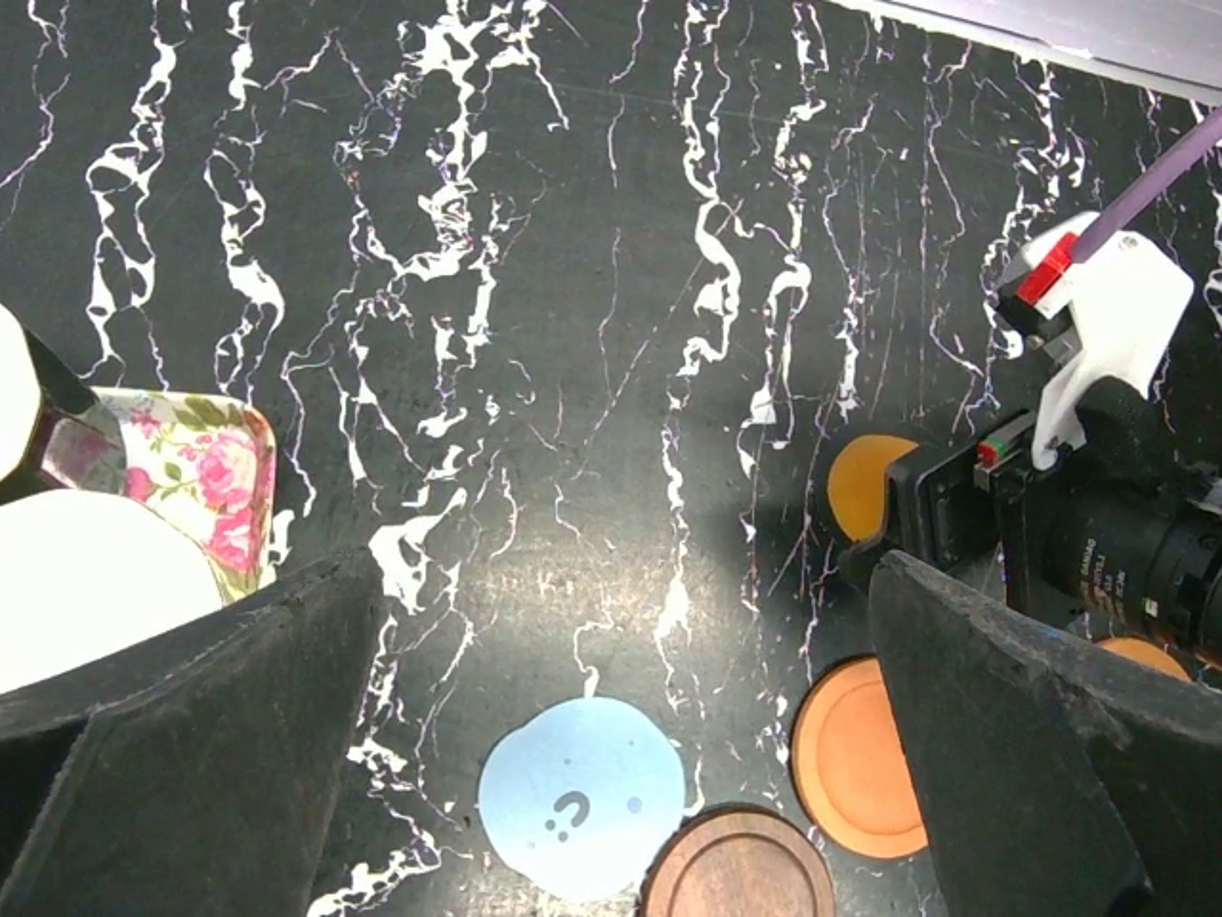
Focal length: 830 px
which direction does the floral tray at (207,469) need to be dragged to reach the grey-blue coaster at (579,791), right or left?
right
As the frame is displayed, does the grey-blue coaster at (579,791) sit down or up from the floral tray at (207,469)?
down
Is the 50 millimeters opening of the gripper too small for the grey-blue coaster at (579,791)?
yes
